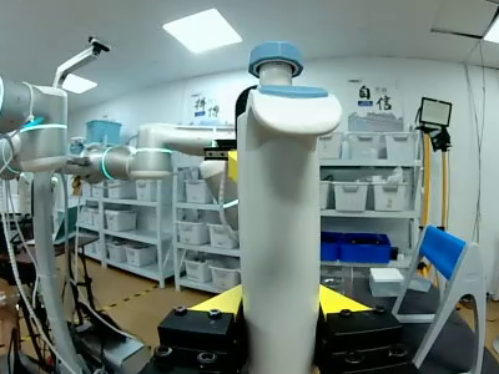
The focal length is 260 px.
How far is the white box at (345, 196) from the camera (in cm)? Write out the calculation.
Real size ≈ 25.1 cm
Edges: (334, 196), (366, 196)
Size in the image = 366 - 334 = 32 px
Depth = focal length × real size / size in the image = 260 × 25.1 / 32 = 203.9 cm
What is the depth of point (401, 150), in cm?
200.9
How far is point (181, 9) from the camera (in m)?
1.769
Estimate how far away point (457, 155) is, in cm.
232.3
